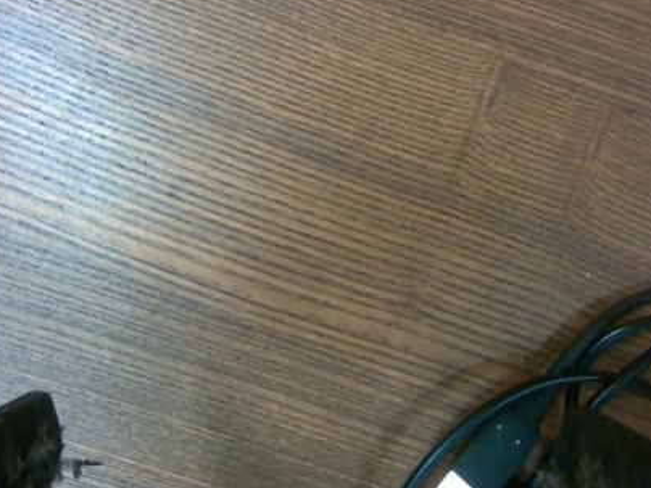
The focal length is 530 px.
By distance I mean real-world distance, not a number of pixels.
The direct distance between the spot at pixel 472,82 and the spot at pixel 210,66 works out to 7.9 centimeters.
The spot at pixel 472,82 is at a depth of 15.9 centimeters.
Along the camera's viewing axis, the spot at pixel 298,271 is 15.4 centimeters out.
